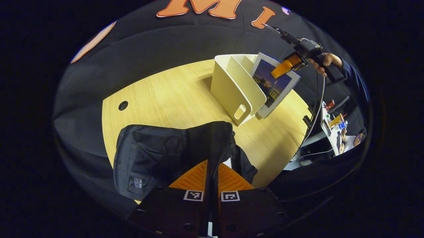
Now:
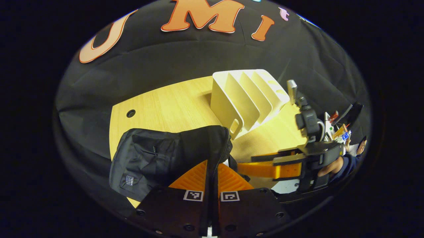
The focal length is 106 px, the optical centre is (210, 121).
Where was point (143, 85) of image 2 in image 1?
[135, 73]
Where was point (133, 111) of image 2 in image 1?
[125, 102]
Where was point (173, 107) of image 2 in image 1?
[170, 94]
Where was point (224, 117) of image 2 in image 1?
[227, 102]
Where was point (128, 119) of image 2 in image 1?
[121, 113]
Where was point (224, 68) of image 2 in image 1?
[223, 52]
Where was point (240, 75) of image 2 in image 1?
[243, 60]
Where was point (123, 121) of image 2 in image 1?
[115, 115]
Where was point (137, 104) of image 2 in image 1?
[129, 95]
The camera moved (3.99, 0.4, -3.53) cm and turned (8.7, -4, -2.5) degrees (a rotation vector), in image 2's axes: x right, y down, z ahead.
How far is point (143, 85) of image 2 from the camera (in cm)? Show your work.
Match in image 1: (135, 73)
Lens distortion: too large to triangulate
Depth ≈ 49.6 cm
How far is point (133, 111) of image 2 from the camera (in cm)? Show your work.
Match in image 1: (125, 102)
Lens distortion: too large to triangulate
Depth ≈ 47.0 cm
